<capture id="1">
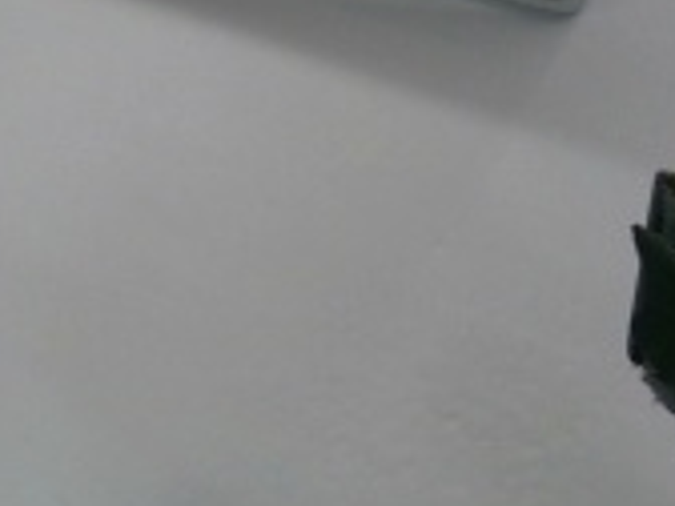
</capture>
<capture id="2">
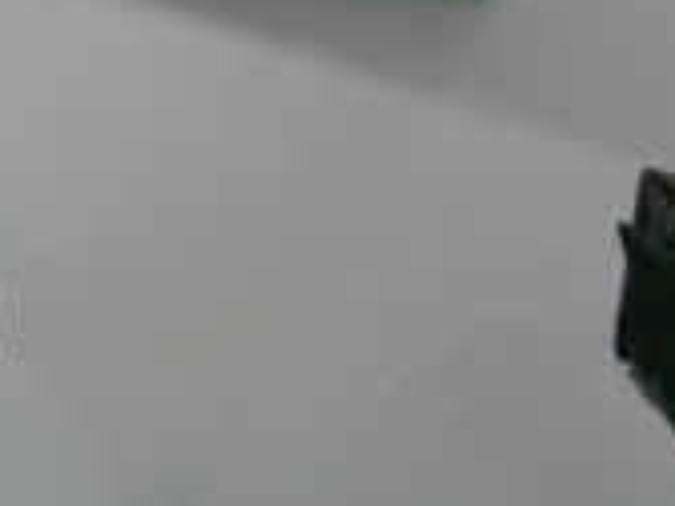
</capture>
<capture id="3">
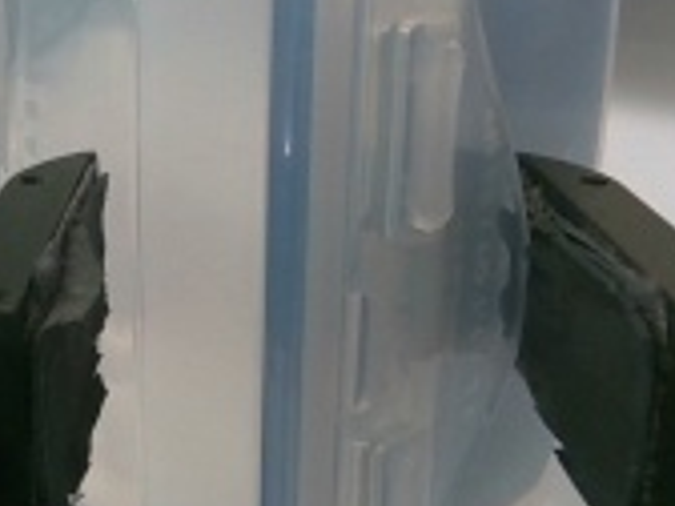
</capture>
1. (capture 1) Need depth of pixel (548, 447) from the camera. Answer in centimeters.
I'd say 19.3 centimeters.
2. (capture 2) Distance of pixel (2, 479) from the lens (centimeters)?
Depth: 19.1 centimeters.
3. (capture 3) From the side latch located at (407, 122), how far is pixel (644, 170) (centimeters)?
Close to 18.1 centimeters.
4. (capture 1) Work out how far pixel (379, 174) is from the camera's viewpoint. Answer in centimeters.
22.9 centimeters from the camera.
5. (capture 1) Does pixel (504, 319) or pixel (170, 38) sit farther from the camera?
Pixel (170, 38).
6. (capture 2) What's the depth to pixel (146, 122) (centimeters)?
It's about 24.0 centimeters away.
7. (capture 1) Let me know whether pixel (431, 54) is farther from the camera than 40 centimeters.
no
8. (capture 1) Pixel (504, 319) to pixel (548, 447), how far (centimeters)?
Estimated: 3.0 centimeters.
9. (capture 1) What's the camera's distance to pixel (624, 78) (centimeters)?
Approximately 24.4 centimeters.
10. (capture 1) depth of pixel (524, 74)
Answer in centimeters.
24.5 centimeters, roughly.
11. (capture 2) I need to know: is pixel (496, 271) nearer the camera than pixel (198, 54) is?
yes
